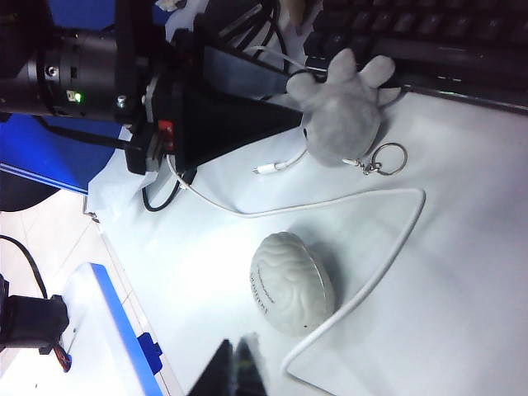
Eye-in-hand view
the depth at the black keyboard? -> Approx. 22.8 cm
